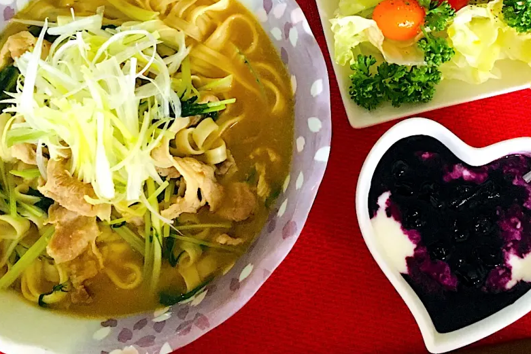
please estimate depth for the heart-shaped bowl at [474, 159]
It's about 46.0 cm away.
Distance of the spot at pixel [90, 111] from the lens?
It's about 43.6 cm away.
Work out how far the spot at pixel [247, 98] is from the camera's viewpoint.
The depth is 46.5 cm.
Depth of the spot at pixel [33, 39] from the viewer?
Roughly 46.1 cm from the viewpoint.
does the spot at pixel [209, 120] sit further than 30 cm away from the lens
Yes.
